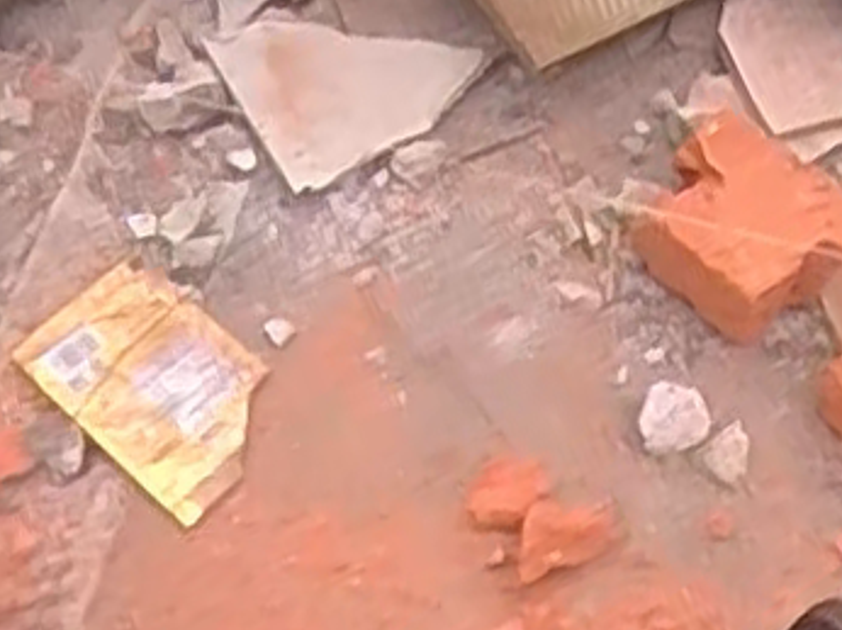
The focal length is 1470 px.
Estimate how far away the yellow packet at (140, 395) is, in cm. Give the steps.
Edge pixels: (63, 307), (240, 477)
Real span ≈ 10.2 cm
Apparent span = √((240 - 63)² + (477 - 307)²) = 245 px
Distance = focal length · real span / apparent span = 1470 · 10.2 / 245 = 61.2 cm
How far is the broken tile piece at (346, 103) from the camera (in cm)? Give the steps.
Edge pixels: (208, 57), (486, 57)
Real span ≈ 13.3 cm
Apparent span = 486 - 208 = 278 px
Distance = focal length · real span / apparent span = 1470 · 13.3 / 278 = 70.3 cm
